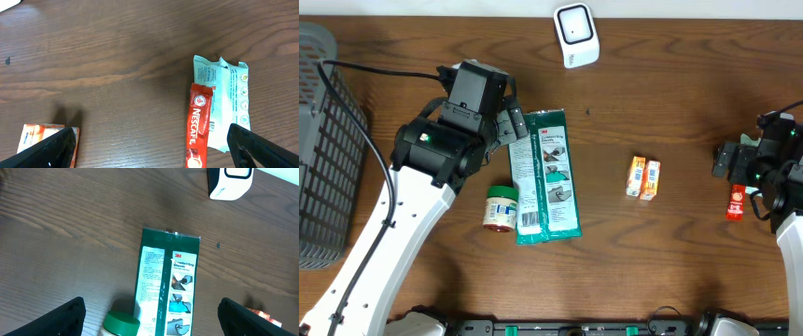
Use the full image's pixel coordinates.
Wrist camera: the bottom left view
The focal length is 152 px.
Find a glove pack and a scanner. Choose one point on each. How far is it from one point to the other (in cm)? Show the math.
Glove pack: at (168, 284), depth: about 33.8 cm
Scanner: at (229, 181), depth: about 34.7 cm
Difference in the image plane: about 27.4 cm
Depth difference = 34.7 - 33.8 = 0.9 cm
Straight-line distance = sqrt(difference in the image plane^2 + depth difference^2) = sqrt(27.4^2 + 0.9^2) = 27.4 cm
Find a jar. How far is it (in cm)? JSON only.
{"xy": [120, 324], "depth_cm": 25.4}
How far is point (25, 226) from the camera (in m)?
0.308
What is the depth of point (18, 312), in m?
0.286
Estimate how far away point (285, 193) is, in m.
0.453
